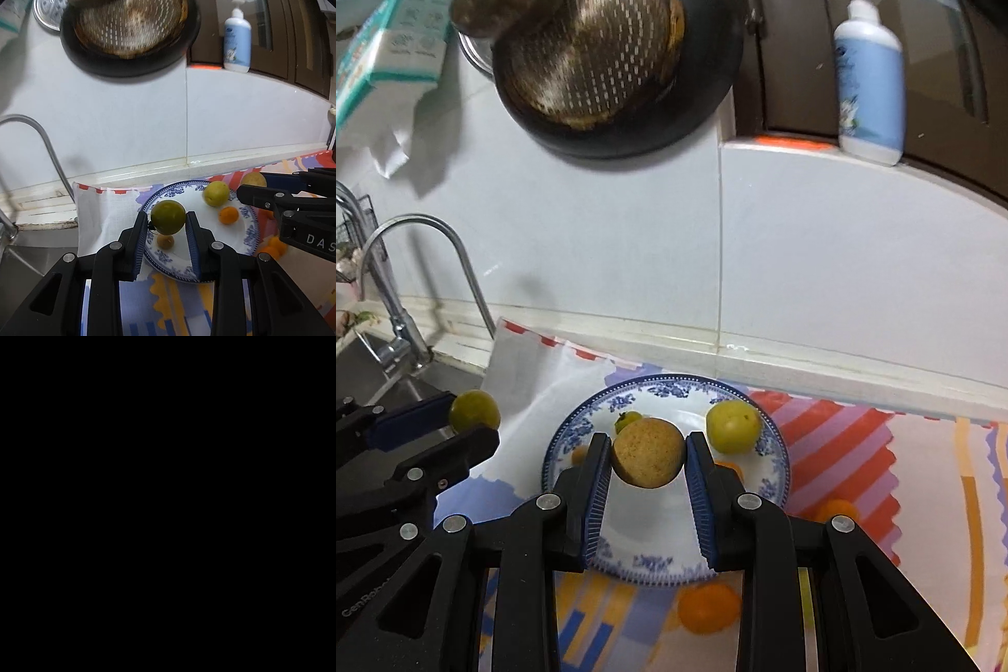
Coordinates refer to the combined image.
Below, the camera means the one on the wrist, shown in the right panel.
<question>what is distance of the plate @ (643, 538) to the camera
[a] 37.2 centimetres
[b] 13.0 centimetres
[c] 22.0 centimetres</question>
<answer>c</answer>
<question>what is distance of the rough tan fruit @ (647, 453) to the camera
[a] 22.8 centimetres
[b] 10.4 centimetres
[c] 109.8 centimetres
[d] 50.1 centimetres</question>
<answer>b</answer>
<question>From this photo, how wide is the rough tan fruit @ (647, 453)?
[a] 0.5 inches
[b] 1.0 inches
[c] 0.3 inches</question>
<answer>b</answer>
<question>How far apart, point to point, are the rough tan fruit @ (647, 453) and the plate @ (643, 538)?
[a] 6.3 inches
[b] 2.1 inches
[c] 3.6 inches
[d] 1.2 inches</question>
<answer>a</answer>
